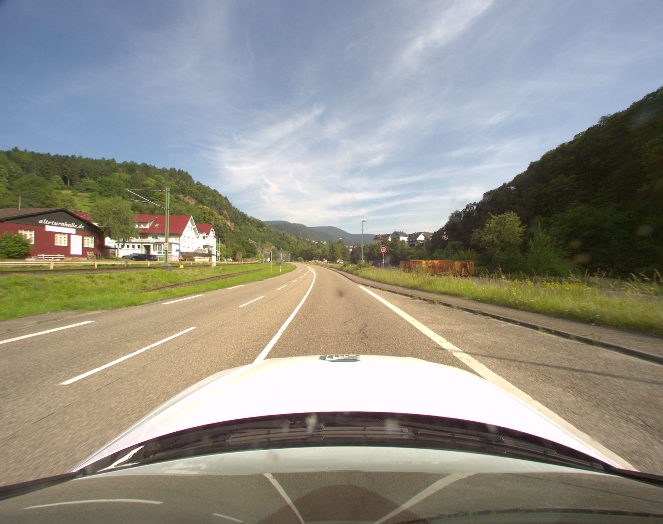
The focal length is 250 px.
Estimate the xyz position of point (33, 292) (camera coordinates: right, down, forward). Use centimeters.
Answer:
(-1253, 133, 1028)

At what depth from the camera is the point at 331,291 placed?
46.3ft

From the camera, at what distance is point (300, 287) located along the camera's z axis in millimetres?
16792

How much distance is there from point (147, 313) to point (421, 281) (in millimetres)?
11828

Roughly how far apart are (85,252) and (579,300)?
5870 centimetres

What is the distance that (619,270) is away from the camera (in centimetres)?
6014

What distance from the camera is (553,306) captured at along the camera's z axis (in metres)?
6.62

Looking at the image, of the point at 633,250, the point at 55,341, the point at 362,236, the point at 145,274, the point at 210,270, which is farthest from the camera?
the point at 633,250

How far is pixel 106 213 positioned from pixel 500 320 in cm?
5500

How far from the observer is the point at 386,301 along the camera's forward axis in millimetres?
10048

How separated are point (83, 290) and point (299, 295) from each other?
10915 mm

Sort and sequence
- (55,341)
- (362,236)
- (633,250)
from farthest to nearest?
(633,250) > (362,236) > (55,341)

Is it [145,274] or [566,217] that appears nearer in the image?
[145,274]

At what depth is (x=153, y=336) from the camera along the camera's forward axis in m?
5.77

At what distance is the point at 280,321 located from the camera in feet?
22.5

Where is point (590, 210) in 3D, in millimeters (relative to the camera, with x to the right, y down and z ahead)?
(67464, -13075, 65769)

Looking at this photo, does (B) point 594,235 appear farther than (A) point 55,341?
Yes

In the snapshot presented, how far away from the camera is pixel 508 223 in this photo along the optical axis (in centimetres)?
3062

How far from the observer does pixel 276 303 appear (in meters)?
10.3

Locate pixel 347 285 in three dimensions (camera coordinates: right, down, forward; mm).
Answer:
(833, 1790, 18230)

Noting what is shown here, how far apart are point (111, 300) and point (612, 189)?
371 feet

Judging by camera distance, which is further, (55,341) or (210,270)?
(210,270)

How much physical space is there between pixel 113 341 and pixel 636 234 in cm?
9242
